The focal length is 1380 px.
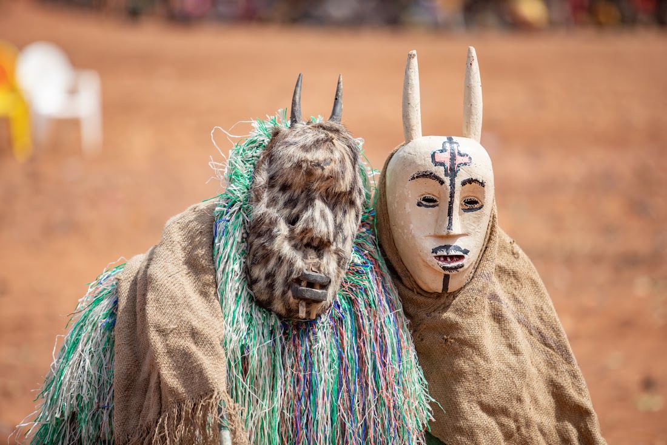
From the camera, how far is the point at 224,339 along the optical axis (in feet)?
15.9

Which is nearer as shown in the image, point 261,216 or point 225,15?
point 261,216

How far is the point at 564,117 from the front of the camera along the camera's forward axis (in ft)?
92.4

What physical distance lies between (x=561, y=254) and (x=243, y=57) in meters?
16.5

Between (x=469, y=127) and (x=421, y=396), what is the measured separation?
1119mm

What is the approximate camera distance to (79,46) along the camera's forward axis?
32.6 meters

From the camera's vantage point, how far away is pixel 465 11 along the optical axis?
135 ft

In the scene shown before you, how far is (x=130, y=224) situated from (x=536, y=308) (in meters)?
13.1

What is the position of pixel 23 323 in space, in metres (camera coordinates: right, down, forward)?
(-3.09, 1.00, 13.69)

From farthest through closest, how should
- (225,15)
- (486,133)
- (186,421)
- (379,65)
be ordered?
(225,15) > (379,65) > (486,133) > (186,421)

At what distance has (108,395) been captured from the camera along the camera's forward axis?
5.28 m

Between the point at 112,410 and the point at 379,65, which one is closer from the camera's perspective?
the point at 112,410

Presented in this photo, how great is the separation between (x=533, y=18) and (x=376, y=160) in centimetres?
1922

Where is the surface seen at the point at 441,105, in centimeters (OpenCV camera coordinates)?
(216, -233, 2758)

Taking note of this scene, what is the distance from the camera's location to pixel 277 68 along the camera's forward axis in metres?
31.5

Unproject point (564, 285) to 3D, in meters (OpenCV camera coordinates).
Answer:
(2.77, 0.75, 16.47)

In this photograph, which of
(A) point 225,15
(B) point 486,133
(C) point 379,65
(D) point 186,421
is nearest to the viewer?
(D) point 186,421

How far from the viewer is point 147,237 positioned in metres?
17.8

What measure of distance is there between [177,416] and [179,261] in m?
0.67

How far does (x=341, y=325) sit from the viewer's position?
5.21 metres

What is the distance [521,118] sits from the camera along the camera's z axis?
90.9ft

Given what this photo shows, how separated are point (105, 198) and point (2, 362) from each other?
26.8ft

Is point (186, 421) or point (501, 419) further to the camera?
point (501, 419)
